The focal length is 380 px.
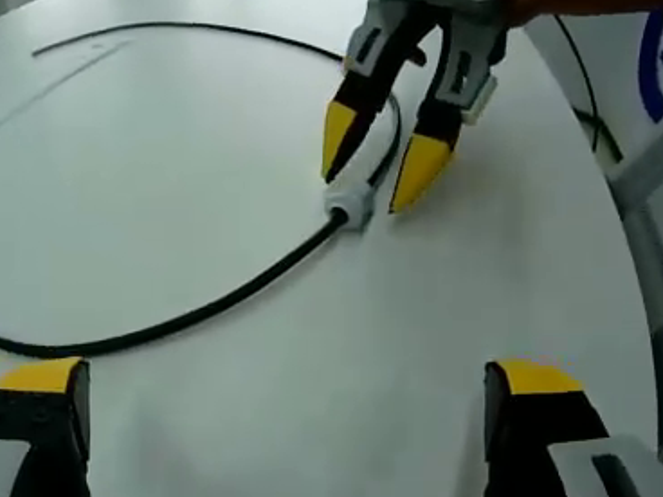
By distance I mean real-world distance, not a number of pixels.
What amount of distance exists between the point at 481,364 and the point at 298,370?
0.091 metres

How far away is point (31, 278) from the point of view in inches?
6.63

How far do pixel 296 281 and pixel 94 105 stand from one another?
0.864 feet

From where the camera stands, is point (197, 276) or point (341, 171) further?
point (341, 171)

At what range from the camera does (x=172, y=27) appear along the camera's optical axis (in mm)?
429

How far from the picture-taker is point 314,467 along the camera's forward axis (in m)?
0.139

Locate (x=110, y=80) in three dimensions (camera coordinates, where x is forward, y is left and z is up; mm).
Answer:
(319, 227, 170)

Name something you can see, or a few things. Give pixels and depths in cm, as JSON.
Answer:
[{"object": "gland", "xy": [348, 204], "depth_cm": 22.0}]

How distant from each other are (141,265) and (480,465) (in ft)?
0.646

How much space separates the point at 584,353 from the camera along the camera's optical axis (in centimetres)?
18.3

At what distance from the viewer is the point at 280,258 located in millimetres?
205

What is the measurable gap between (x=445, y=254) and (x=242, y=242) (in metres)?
0.118

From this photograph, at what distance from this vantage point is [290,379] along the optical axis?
0.164 metres

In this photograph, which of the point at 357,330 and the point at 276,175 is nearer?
the point at 357,330

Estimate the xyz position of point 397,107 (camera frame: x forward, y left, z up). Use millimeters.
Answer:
(322, -61, 124)

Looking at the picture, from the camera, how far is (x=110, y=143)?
0.251 meters

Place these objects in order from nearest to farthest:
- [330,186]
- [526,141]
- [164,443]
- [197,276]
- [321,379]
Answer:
[164,443] < [321,379] < [197,276] < [330,186] < [526,141]

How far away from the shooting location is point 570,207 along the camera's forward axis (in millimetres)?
266
